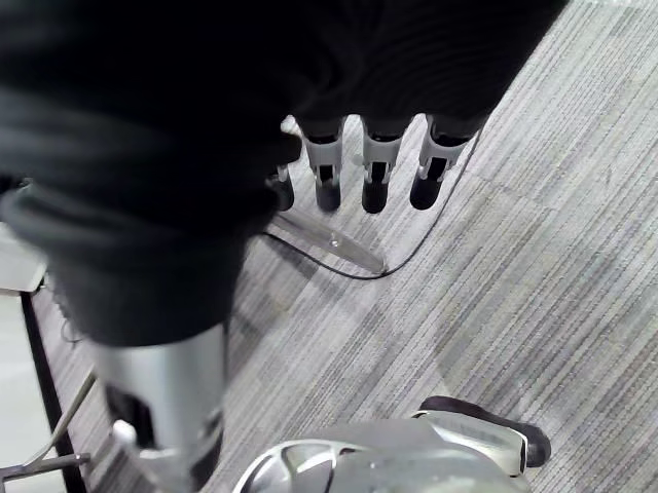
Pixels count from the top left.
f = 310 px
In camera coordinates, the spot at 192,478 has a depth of 7.6 cm.
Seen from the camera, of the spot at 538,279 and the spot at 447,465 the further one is the spot at 538,279.
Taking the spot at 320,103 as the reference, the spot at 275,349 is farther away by 63.1 cm.
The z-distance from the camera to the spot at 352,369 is 62.0 cm.
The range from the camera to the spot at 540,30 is 6.5 cm.
